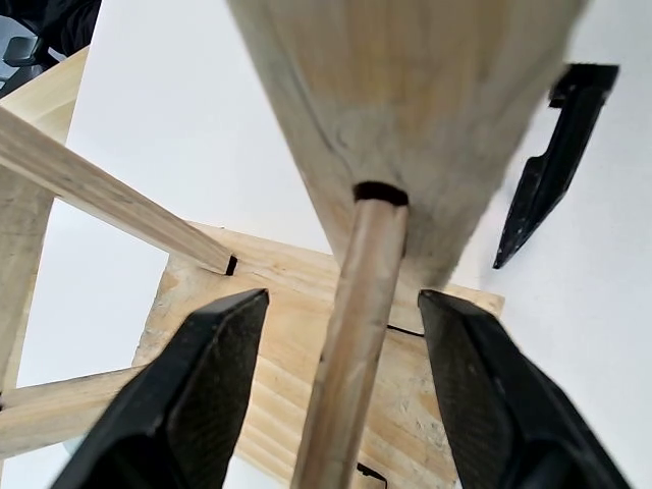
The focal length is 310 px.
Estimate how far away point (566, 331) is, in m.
0.162
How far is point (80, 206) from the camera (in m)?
0.142
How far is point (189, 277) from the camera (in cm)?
22.7
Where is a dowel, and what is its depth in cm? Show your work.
Location: (352, 306)
Opposite edges: (326, 333), (382, 345)
Size in pixels = √((382 - 326)² + (345 - 333)²) = 57 px
Actual size ≈ 1.2 cm
Distance from the camera = focal length × actual size / size in pixels = 310 × 1.2 / 57 = 6.5 cm
